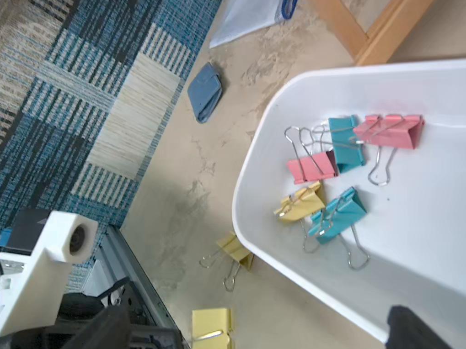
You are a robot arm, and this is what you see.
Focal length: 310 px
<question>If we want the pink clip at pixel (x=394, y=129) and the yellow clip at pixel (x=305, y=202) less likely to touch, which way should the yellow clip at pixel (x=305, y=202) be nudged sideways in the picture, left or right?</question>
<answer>left</answer>
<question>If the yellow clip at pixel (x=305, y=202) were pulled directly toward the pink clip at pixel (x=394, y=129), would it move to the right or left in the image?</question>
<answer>right</answer>
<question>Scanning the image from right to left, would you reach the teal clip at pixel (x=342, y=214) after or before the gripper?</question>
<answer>before</answer>
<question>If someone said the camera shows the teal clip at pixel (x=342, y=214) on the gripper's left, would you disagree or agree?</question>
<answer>disagree</answer>
